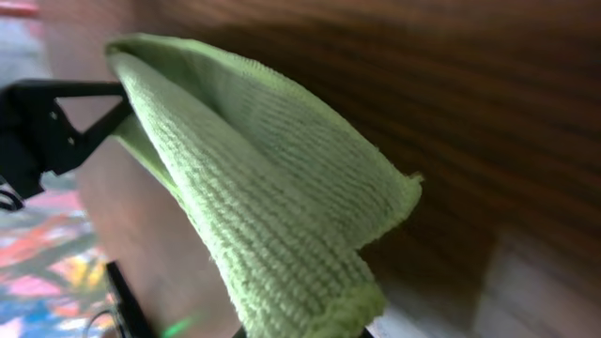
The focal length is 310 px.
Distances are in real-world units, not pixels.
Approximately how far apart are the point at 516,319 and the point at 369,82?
0.085 m

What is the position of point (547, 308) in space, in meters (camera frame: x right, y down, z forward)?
(0.067, 0.038, 0.081)

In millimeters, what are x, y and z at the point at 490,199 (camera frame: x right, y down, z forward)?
(54, 9, 85)

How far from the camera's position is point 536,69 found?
0.234ft

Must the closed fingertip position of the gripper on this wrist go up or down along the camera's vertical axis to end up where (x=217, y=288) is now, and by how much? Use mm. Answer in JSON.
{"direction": "down", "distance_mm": 62}

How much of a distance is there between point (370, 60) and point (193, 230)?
0.206 meters

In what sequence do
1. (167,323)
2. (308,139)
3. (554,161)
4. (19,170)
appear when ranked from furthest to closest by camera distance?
(167,323) > (19,170) > (308,139) > (554,161)

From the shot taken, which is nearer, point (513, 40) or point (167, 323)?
point (513, 40)

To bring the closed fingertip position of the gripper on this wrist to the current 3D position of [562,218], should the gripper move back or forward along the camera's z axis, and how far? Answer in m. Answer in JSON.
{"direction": "back", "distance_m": 0.020}

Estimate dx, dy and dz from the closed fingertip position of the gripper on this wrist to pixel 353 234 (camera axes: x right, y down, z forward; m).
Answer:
(0.020, -0.011, 0.012)

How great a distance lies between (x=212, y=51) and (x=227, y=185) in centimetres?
8.8

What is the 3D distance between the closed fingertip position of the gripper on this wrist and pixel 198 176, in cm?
4.7

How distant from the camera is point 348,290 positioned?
6.8 centimetres

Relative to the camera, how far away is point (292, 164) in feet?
0.396

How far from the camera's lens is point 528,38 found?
7.1 cm

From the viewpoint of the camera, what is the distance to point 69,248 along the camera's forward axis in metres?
1.149

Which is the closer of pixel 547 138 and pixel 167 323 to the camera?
pixel 547 138

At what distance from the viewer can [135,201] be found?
1.213 feet

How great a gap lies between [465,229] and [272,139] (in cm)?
7.8

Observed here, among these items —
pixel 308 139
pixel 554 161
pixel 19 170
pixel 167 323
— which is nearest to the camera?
pixel 554 161

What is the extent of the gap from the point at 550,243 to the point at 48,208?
53.49 inches

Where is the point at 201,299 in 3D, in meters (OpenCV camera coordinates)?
(-0.088, 0.121, 0.277)

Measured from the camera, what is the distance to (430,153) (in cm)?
9.4

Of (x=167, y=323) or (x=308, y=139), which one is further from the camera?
(x=167, y=323)

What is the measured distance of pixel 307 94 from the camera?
0.121 meters

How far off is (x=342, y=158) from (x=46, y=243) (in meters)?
1.387

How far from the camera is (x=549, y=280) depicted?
0.260ft
